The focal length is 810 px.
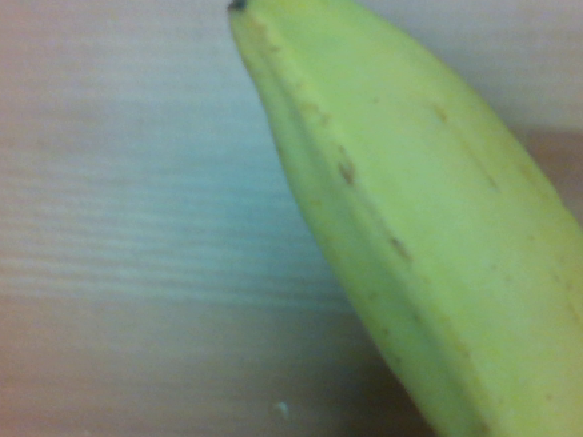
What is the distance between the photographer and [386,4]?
0.565 ft

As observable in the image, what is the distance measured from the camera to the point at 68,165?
0.603 ft

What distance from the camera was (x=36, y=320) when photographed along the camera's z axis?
0.623 ft

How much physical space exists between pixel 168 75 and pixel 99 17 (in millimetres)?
19

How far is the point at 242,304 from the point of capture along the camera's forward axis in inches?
7.27

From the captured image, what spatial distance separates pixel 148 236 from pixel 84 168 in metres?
0.021

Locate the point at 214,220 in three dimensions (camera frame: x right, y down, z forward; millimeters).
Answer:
(-17, 0, 182)

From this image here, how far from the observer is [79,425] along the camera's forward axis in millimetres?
193

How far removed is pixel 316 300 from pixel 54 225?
0.061m

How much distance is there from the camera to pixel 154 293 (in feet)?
0.611

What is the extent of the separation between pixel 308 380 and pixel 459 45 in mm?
82

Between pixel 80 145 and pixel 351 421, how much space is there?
0.287 feet

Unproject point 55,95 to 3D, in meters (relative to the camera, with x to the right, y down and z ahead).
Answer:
(-0.052, -0.027, 0.182)

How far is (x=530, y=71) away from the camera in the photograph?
17.1 centimetres

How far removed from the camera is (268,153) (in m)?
0.180

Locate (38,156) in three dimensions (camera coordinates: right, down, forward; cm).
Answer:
(-5.6, -1.4, 18.4)

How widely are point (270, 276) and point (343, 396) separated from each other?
0.107 ft

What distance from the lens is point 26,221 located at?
0.611 ft
